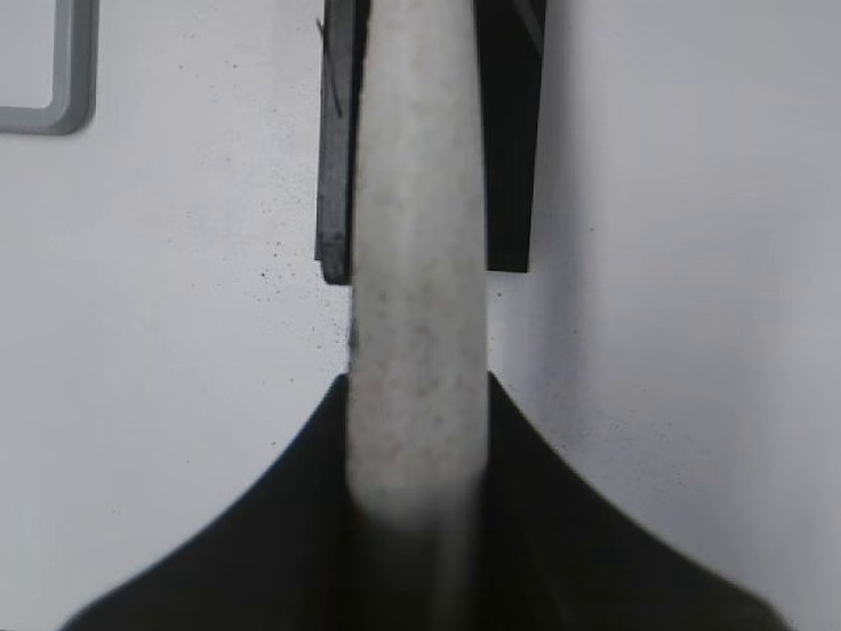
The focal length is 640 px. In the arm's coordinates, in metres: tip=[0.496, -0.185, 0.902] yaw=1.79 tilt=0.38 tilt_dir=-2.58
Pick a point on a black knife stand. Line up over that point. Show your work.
Black knife stand: pixel (506, 132)
Spot straight below the gripper: (416, 426)
Gap right in the image ≈ 0.018 m
Gap up in the image ≈ 0.074 m
Image right, in the arm's axes = (cos(yaw), sin(yaw)) = (cos(1.79), sin(1.79)) = (-0.217, 0.976)
Image up, in the arm's axes = (-sin(yaw), cos(yaw)) = (-0.976, -0.217)
Move = gap right * image right + gap up * image up = 0.018 * (-0.217, 0.976) + 0.074 * (-0.976, -0.217) = (-0.076, 0.002) m
Goal = tip + move = (0.496, -0.185) + (-0.076, 0.002) = (0.420, -0.183) m
Distance to move = sqrt((-0.076)^2 + 0.002^2) = 0.076 m
Lined up before moving (within 0.02 m)? 0.076 >= 0.02, so no
